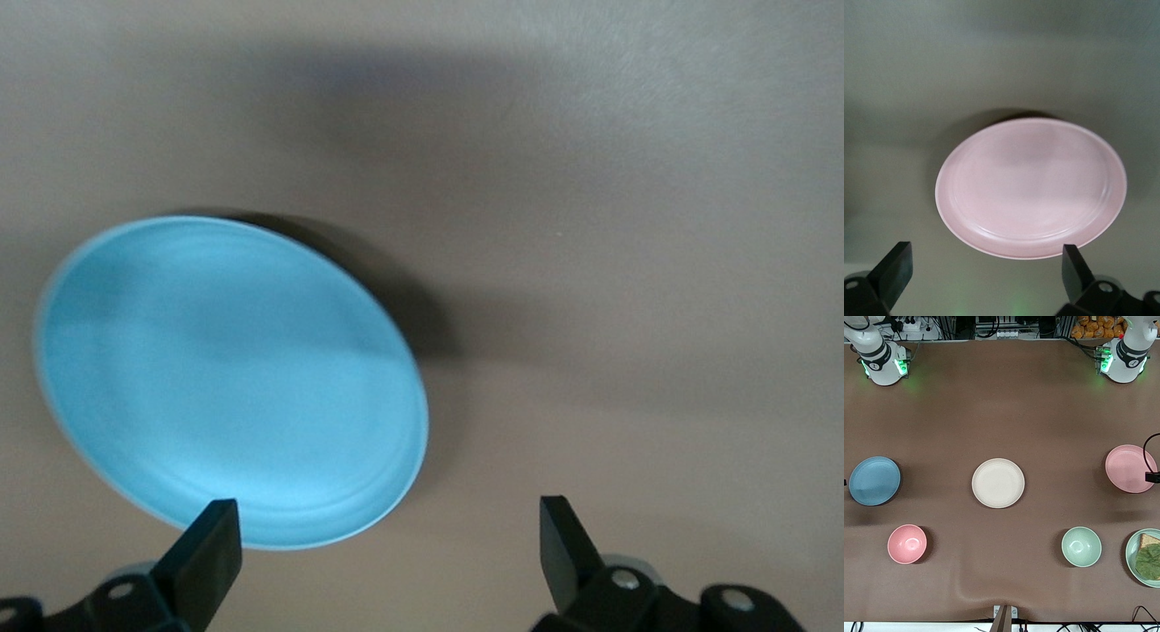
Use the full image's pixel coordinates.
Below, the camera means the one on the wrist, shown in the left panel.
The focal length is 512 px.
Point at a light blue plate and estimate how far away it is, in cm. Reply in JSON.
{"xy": [232, 382], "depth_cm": 28.2}
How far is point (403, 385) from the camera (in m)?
0.27
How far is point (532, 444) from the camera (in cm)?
28.2
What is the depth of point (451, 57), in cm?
20.4
